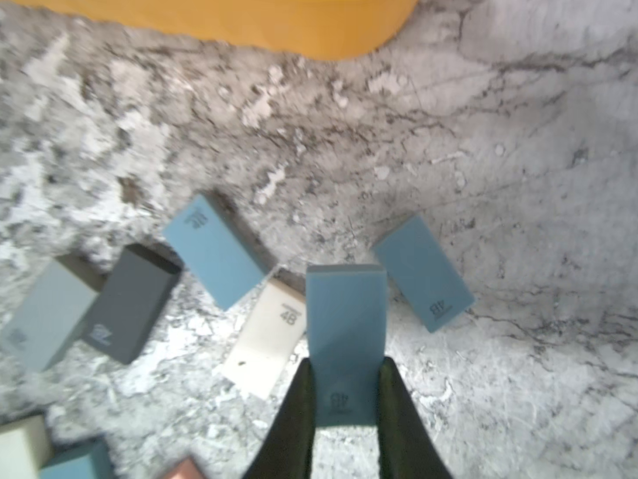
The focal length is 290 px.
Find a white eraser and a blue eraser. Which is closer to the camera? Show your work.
White eraser: at (275, 325), depth ≈ 13.1 cm
Blue eraser: at (347, 357), depth ≈ 8.5 cm
Depths: 8.5 < 13.1
Closer to the camera: blue eraser
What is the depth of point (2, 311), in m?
0.141
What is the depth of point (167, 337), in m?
0.141
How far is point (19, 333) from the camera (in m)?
0.131
